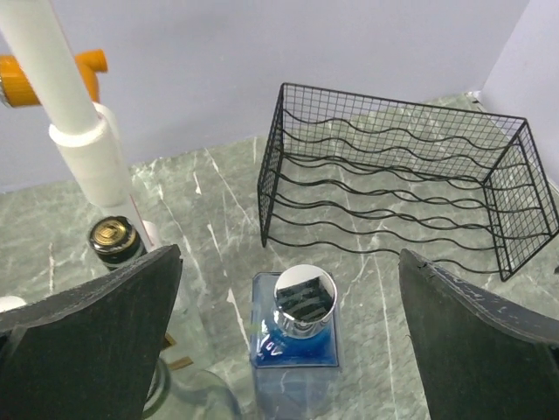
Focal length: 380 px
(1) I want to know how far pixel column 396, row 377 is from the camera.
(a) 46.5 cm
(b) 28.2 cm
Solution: (a)
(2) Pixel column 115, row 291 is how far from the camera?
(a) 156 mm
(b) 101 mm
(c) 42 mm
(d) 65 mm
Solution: (b)
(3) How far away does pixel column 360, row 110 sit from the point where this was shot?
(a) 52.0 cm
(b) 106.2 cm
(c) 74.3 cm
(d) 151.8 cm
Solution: (c)
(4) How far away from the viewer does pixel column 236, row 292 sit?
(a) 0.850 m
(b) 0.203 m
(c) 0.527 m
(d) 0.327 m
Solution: (c)
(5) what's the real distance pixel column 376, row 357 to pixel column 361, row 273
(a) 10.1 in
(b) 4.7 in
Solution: (b)
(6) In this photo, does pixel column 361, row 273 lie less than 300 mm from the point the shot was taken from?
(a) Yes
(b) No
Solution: (b)
